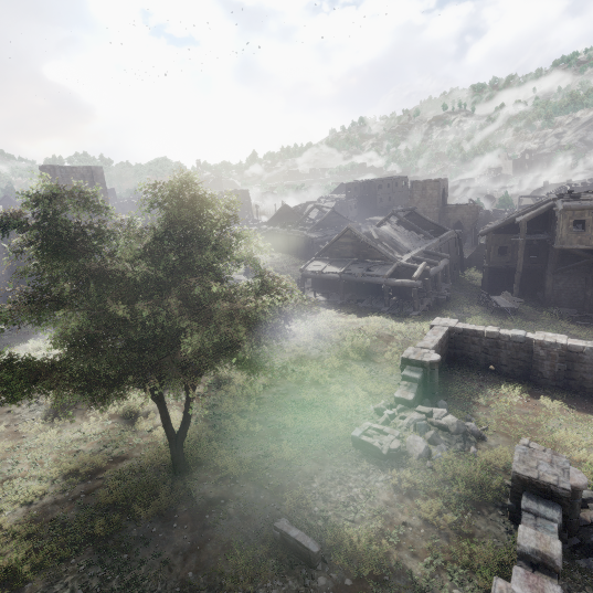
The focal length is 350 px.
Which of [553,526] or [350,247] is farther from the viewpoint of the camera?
[350,247]

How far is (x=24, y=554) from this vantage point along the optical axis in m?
8.98

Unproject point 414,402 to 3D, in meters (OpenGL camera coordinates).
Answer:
(5.20, -4.65, -16.11)

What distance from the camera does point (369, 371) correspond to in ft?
65.0

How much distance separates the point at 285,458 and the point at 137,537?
5.08 metres

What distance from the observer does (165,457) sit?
41.9 feet

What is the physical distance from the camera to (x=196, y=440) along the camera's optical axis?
13.9 m

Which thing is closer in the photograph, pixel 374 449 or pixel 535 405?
pixel 374 449

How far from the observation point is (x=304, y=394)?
17221mm

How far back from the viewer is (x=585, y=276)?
95.4 ft

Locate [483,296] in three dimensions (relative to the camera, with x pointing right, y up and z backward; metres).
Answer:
(15.85, 0.09, -30.77)

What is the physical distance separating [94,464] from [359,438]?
953 centimetres

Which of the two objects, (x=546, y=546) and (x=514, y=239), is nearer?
(x=546, y=546)

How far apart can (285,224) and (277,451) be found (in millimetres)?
42223

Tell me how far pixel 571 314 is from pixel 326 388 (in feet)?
75.3

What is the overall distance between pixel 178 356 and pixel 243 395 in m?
8.97

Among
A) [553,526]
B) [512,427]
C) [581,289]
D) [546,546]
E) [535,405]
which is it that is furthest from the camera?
[581,289]

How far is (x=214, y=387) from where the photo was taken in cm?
1751

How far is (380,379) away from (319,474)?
7.89m

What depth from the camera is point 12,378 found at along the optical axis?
28.2 ft

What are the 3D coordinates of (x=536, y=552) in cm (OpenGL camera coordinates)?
(522, -558, -823)

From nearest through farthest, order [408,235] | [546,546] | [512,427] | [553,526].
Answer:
[546,546], [553,526], [512,427], [408,235]

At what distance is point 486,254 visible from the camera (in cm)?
3460
